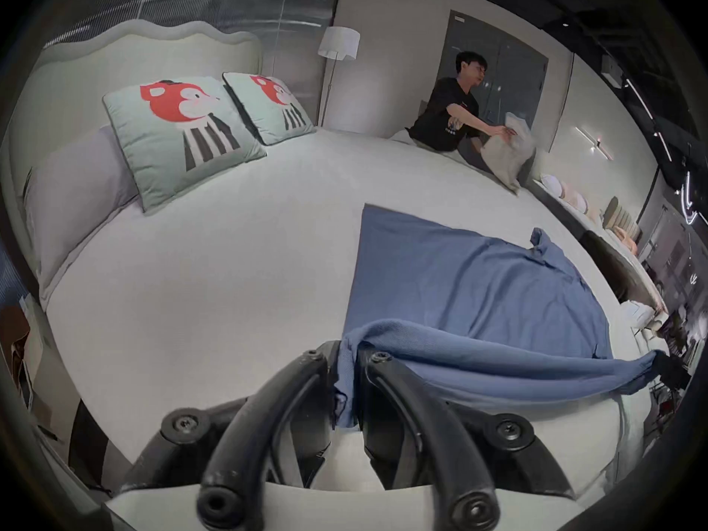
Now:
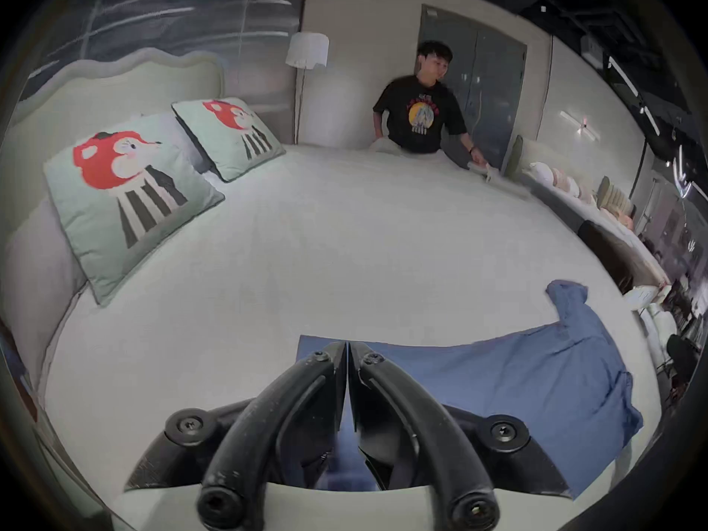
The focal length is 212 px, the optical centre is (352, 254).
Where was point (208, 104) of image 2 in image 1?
[254, 78]
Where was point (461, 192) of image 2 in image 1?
[468, 179]
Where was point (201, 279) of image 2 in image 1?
[253, 197]
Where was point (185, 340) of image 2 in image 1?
[239, 230]
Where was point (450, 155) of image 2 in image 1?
[464, 156]
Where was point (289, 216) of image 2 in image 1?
[325, 170]
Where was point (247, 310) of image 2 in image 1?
[295, 216]
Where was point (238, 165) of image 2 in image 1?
[277, 133]
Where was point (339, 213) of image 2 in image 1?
[366, 173]
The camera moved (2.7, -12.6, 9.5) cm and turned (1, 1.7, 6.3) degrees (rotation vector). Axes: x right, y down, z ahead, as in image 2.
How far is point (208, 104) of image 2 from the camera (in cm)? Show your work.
Same point in image 1: (254, 78)
Lens distortion: too large to triangulate
Depth by eye ≈ 54.3 cm
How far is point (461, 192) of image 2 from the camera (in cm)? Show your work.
Same point in image 1: (468, 179)
Lens distortion: too large to triangulate
Depth by eye ≈ 70.3 cm
